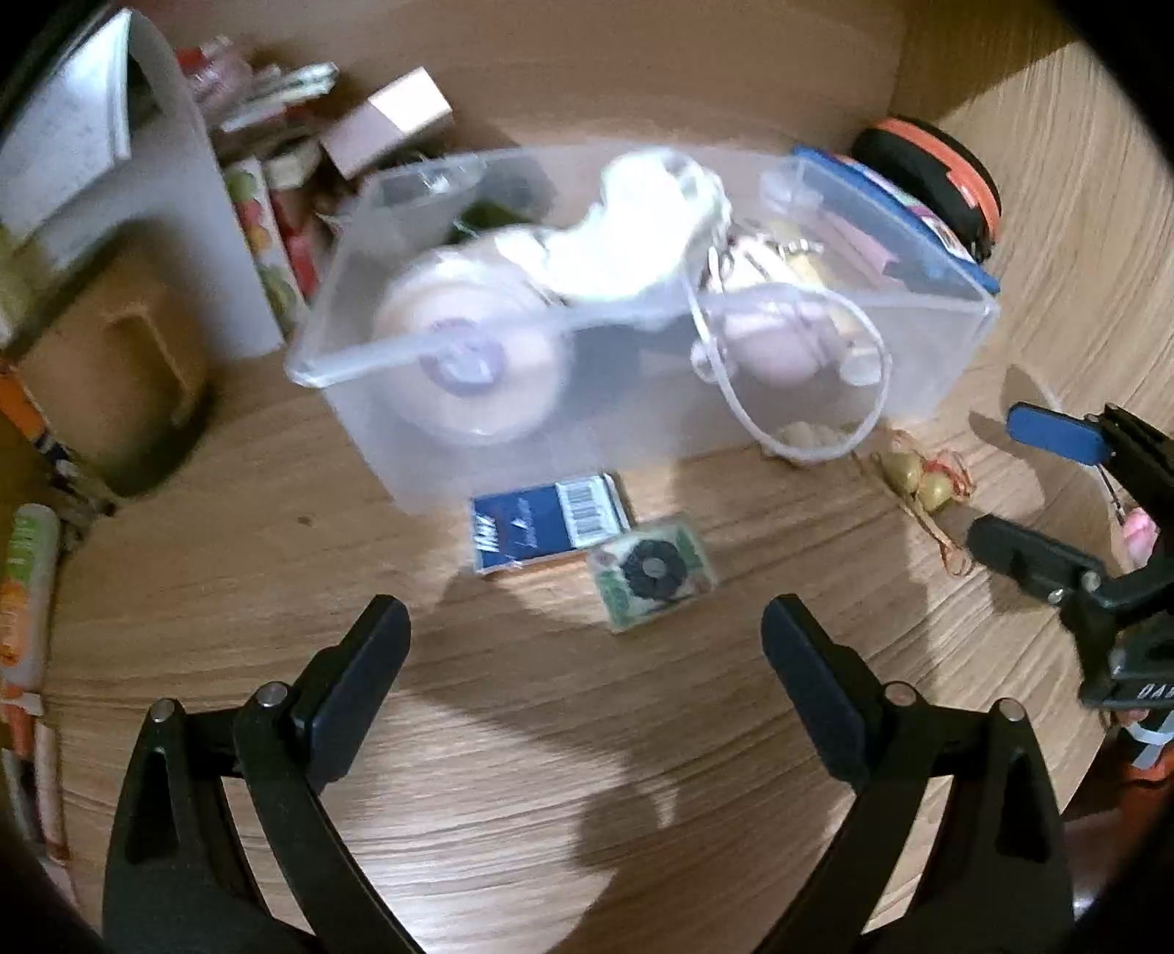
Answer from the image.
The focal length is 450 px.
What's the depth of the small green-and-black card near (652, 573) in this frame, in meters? 0.127 m.
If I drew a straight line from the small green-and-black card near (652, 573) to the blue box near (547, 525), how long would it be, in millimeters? 36 mm.
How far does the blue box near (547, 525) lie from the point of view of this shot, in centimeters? 14.0 cm.
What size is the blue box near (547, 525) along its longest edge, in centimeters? 5.2 cm.
